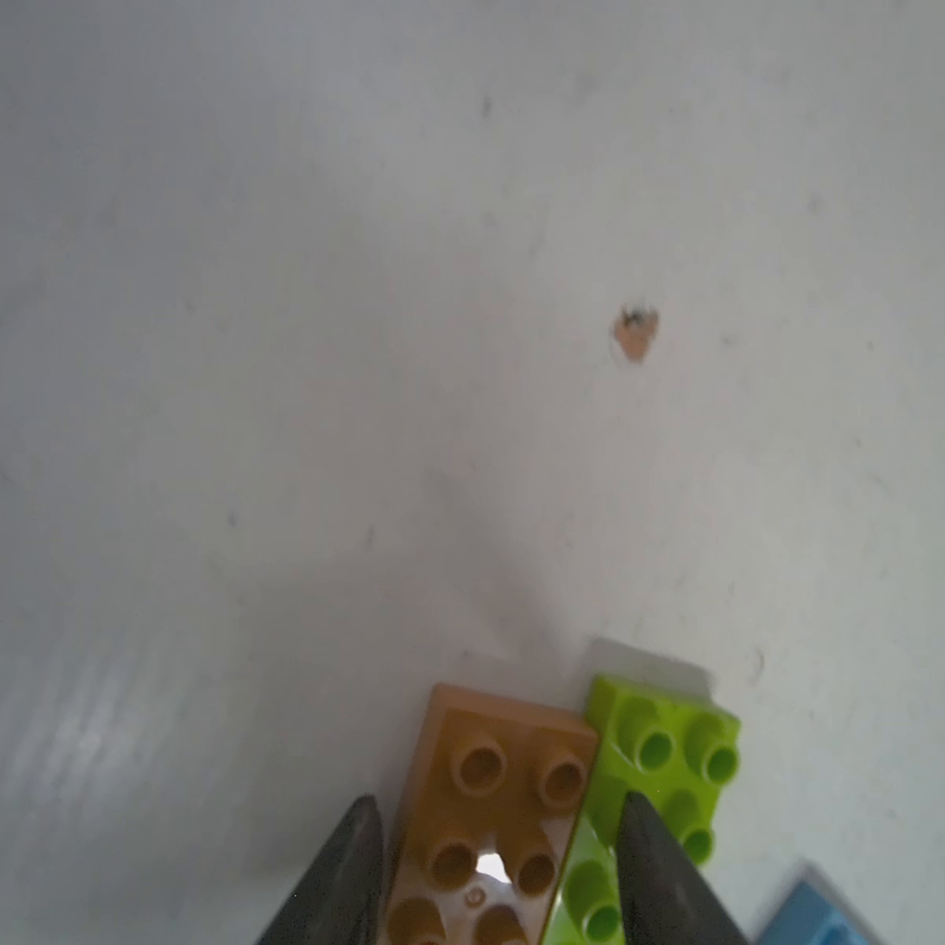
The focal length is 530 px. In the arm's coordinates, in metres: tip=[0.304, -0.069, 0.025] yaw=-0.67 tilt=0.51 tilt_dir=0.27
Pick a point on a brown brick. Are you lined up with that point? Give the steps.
Brown brick: at (490, 785)
Going straight down, the gripper lands at: (467, 800)
Offset right in the picture ≈ 0.004 m
Offset up in the picture ≈ 0.003 m
Picture right, in the arm's axes = (cos(yaw), sin(yaw)) = (cos(-0.67), sin(-0.67)) = (0.784, -0.621)
Picture up, in the arm's axes = (-sin(yaw), cos(yaw)) = (0.621, 0.784)
Move = offset right · picture right + offset up · picture up = 0.004 · (0.784, -0.621) + 0.003 · (0.621, 0.784) = (0.005, 0.000) m
New position = tip + move = (0.304, -0.069) + (0.005, 0.000) = (0.309, -0.069) m
Length of the move = √(0.005² + 0.000²) = 0.005 m
Lined up (within 0.02 m)? 0.005 < 0.02, so yes
